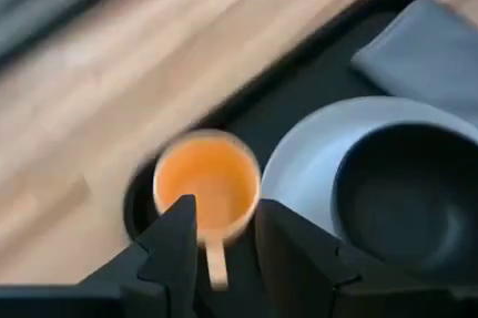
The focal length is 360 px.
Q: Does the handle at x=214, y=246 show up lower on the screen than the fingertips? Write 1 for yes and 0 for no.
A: 1
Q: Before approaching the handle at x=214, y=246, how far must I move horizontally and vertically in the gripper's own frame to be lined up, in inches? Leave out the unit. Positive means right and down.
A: [0.2, 4.5]
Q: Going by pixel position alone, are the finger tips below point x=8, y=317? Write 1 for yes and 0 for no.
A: 0
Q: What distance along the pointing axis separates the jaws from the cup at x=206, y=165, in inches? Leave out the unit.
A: 8.6
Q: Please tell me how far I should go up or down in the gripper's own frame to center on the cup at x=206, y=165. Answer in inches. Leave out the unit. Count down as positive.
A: 3.0
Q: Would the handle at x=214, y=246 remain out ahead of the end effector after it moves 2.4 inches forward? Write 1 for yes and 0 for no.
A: 1
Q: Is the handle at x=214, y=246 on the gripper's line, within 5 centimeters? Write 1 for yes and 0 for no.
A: 0
